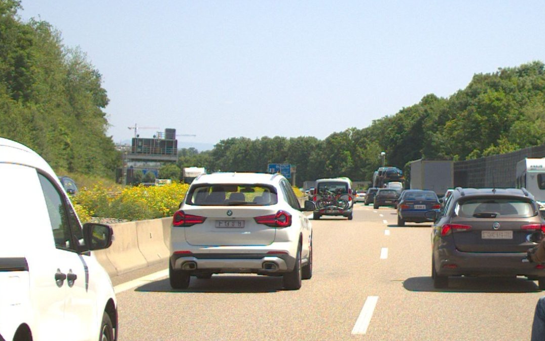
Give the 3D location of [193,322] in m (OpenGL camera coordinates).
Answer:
(-0.86, -1.65, -18.98)

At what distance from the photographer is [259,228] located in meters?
23.4

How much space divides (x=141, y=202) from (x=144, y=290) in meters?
13.3

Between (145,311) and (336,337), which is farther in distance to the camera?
(145,311)

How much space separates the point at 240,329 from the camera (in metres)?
18.3

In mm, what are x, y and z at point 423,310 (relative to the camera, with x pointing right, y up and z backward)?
(1823, -1678, -20909)

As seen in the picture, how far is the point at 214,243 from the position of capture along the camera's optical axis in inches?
926

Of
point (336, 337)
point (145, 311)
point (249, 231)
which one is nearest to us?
point (336, 337)

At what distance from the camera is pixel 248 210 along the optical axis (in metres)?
23.4

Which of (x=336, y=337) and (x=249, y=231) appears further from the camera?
(x=249, y=231)

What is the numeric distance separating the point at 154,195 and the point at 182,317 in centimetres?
1876

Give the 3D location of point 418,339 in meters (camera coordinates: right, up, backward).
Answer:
(1.44, -1.66, -17.10)

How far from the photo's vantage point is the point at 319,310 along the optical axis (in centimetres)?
2091

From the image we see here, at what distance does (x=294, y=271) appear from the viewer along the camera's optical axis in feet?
77.2

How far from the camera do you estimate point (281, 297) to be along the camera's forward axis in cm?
2358

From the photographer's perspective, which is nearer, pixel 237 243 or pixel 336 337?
pixel 336 337

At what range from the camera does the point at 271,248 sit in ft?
76.9

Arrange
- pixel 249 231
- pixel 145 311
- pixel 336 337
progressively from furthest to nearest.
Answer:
pixel 249 231 → pixel 145 311 → pixel 336 337

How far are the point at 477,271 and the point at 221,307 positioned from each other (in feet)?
13.8

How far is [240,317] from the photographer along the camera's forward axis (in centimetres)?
1988

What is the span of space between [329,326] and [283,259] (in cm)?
447

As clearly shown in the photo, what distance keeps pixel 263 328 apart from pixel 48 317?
28.1 feet

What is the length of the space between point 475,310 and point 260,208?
11.8 ft
